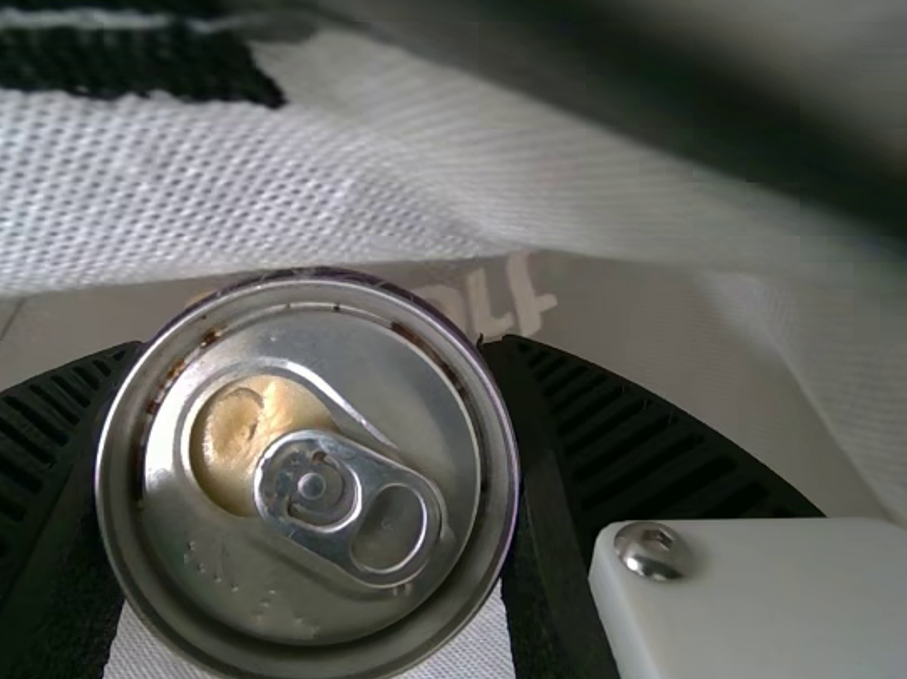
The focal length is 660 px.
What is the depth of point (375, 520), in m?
0.085
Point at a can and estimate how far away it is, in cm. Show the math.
Pixel: (307, 462)
Endpoints: (107, 553), (506, 412)
Size in pixels = √((506 − 107)² + (553 − 412)²) = 423 px
Physical size ≈ 5.4 cm
Depth = focal length × physical size / size in pixels = 660 × 5.4 / 423 = 8.4 cm
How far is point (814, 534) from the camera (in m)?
0.064
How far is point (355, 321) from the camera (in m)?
0.090
